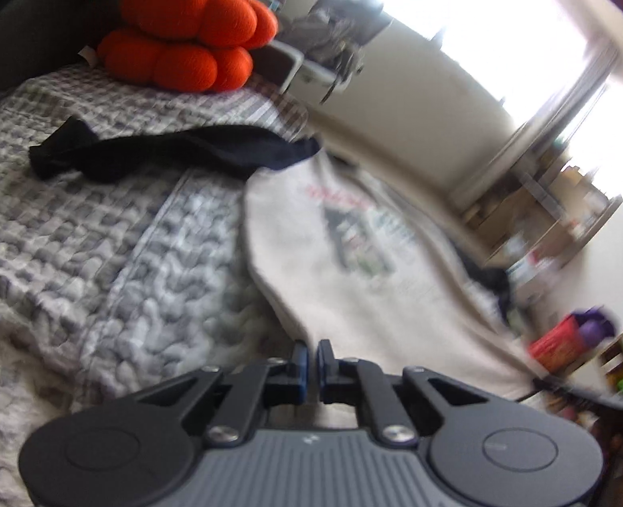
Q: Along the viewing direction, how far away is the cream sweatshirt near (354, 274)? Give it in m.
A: 0.325
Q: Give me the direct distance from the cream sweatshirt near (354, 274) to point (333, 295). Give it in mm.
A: 53
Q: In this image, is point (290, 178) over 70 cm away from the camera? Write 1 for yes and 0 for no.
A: 0
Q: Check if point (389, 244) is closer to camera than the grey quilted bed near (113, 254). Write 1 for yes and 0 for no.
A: 0
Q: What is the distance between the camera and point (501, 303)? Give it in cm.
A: 49.7
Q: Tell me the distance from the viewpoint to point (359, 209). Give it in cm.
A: 44.1
